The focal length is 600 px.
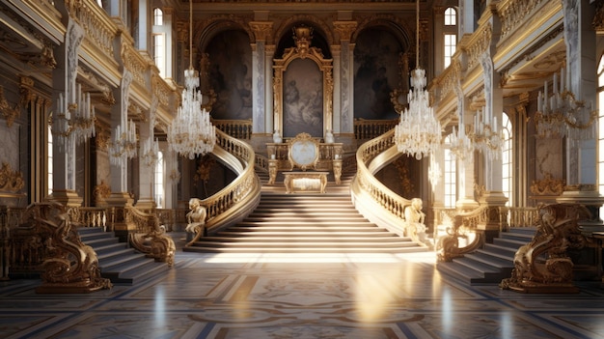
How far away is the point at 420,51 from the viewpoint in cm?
2381

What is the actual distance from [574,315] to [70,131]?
27.6ft

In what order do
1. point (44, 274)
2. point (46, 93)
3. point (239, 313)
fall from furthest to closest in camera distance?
point (46, 93)
point (44, 274)
point (239, 313)

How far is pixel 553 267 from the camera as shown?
8.55 meters

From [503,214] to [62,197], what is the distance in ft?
28.2

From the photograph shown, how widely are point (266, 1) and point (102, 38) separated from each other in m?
11.7

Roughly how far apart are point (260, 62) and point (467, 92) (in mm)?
10774

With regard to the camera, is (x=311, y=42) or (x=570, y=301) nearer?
(x=570, y=301)

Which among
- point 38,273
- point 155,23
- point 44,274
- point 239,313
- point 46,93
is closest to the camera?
point 239,313

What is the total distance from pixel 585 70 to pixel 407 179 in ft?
49.4

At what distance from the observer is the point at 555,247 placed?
28.3 ft

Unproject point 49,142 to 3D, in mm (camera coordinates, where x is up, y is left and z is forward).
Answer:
(734, 6859, 16234)

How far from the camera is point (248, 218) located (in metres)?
17.7

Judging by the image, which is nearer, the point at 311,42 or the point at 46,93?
the point at 46,93

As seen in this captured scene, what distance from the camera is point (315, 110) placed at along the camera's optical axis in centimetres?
2508

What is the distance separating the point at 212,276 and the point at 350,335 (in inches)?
201

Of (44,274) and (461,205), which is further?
(461,205)

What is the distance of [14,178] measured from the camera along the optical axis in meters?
13.9

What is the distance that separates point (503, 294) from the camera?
8531 millimetres

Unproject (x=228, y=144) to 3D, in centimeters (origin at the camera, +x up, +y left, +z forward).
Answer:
(98, 289, 2338)

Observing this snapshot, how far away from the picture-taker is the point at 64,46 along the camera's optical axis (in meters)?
11.1

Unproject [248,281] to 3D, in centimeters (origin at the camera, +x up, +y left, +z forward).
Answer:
(-185, 89, 989)

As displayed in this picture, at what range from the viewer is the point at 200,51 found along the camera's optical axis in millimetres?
24688
